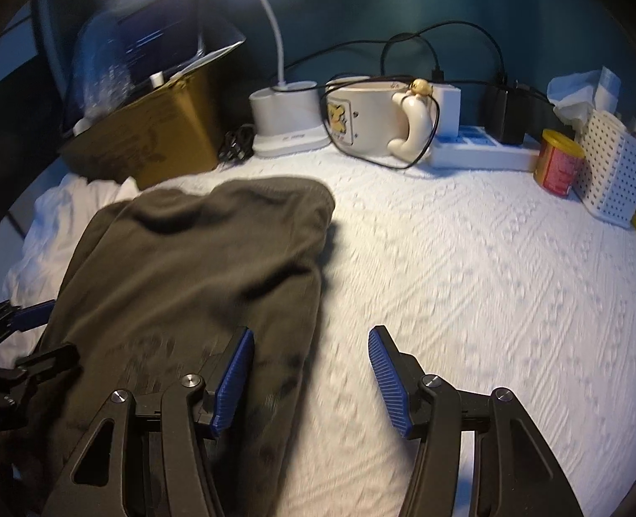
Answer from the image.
What's the depth to the spot at pixel (356,301)?
Options: 0.321 metres | 0.151 metres
Answer:
0.151 metres
What's the extra depth of the spot at pixel (179,154) beyond the spot at pixel (468,309)?
Options: 0.291 metres | 0.633 metres | 0.134 metres
Answer:
0.134 metres
Of the two, the spot at pixel (459,263) and the spot at pixel (237,309), which is closest to the camera?
Options: the spot at pixel (237,309) | the spot at pixel (459,263)
Answer:
the spot at pixel (237,309)
Tell me the distance from the viewpoint to the spot at pixel (350,77).
Options: 0.262 metres | 0.547 metres | 0.126 metres
Answer:
0.262 metres
